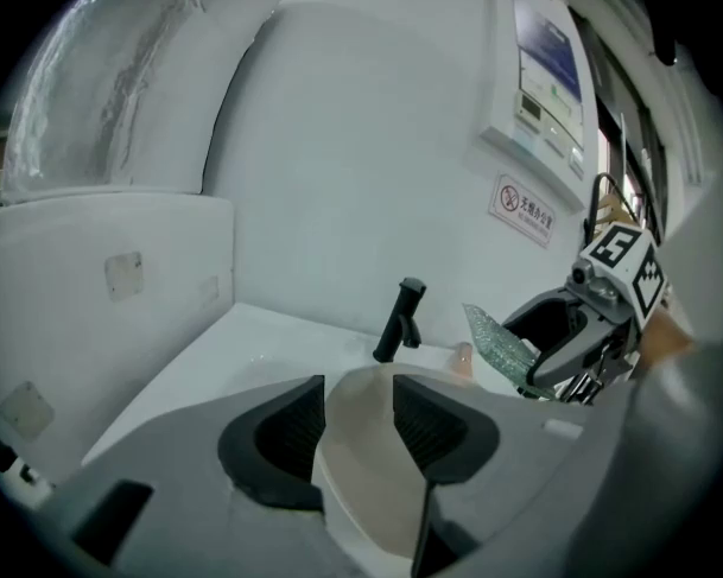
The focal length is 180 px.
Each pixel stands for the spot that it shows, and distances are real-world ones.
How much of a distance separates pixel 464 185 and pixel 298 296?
18.24 inches

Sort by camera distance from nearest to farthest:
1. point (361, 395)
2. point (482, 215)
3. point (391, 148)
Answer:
point (361, 395) < point (391, 148) < point (482, 215)

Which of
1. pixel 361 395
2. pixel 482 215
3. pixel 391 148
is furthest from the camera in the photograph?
pixel 482 215

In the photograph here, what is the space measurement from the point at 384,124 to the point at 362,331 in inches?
18.87

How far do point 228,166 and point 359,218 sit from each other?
0.33 m

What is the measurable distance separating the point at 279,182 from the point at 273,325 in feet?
1.01

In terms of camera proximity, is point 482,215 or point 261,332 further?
point 482,215

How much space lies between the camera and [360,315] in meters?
0.43

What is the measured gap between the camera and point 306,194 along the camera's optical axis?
343mm

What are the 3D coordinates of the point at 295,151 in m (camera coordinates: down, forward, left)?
(-0.292, 0.312, 0.140)

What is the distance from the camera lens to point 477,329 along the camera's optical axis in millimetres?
143

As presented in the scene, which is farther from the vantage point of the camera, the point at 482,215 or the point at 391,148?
the point at 482,215

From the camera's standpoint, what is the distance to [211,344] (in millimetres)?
246

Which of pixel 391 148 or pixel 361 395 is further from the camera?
pixel 391 148

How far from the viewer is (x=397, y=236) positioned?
0.38 m

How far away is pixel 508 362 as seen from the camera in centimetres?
11.7

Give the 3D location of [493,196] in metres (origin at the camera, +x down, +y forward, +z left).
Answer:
(-0.224, 0.348, -0.317)

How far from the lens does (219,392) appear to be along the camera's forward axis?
18.8 cm

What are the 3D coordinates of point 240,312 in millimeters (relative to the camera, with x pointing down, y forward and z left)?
(51, 345, 263)

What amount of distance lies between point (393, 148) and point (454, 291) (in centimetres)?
35.6

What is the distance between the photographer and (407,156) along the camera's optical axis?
0.32m

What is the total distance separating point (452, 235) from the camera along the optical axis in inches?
14.89

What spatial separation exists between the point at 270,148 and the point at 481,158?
477 mm
